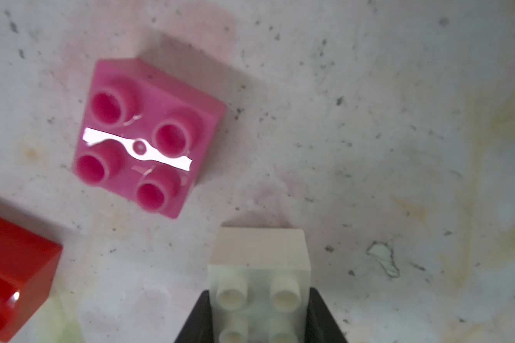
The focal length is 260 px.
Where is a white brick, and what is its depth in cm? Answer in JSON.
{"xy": [261, 263], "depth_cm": 8.0}
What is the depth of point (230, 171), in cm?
9.1
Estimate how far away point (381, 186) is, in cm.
9.0
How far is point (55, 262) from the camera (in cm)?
10.3
